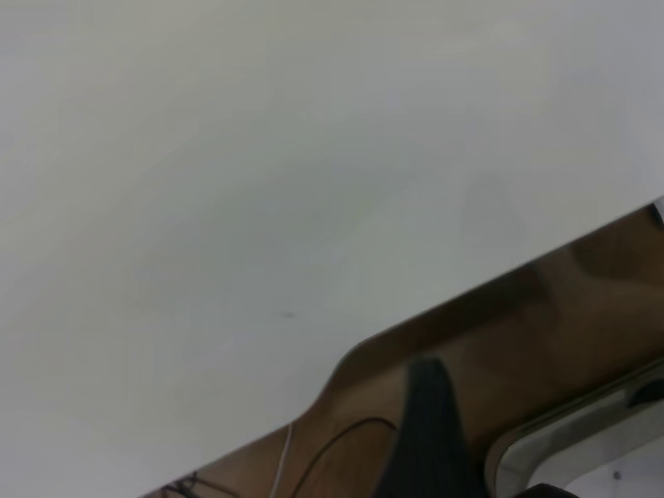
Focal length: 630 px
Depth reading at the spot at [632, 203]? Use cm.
It's 47.0cm away.
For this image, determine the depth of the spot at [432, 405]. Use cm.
It's about 10.5cm away.
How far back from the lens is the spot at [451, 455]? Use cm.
9.1cm from the camera.
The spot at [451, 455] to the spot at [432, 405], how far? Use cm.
Estimated: 1.5cm.
